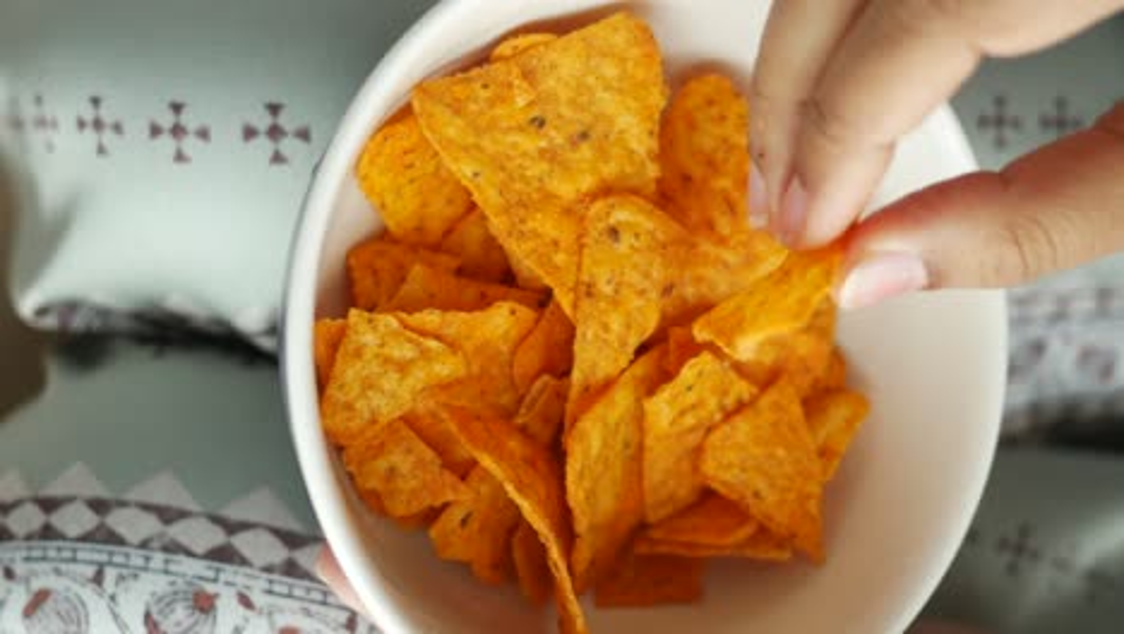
Measured across, the tortilla chip @ x=553, y=138 comes to 4.6 centimetres.
